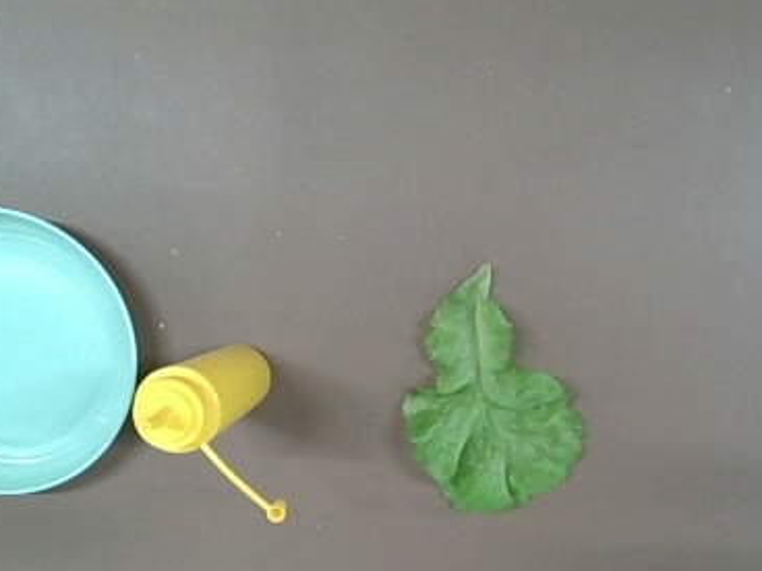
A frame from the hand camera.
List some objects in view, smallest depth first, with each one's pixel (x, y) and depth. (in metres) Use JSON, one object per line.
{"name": "yellow squeeze bottle", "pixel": [177, 408], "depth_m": 0.416}
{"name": "green leaf", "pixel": [495, 435], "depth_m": 0.561}

